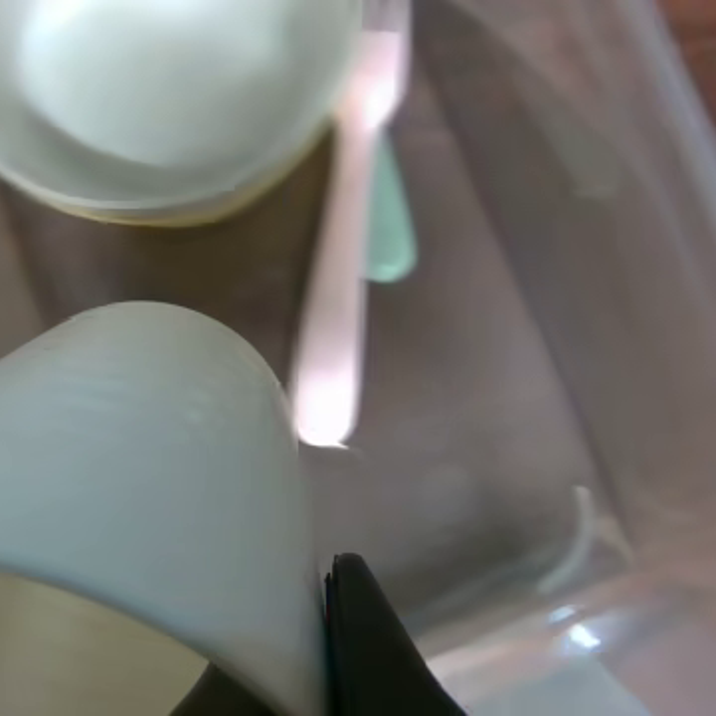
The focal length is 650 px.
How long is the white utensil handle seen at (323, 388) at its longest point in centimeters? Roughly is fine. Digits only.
11

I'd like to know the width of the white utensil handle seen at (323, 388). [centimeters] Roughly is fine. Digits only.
2

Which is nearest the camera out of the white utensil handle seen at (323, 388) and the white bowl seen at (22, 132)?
white bowl

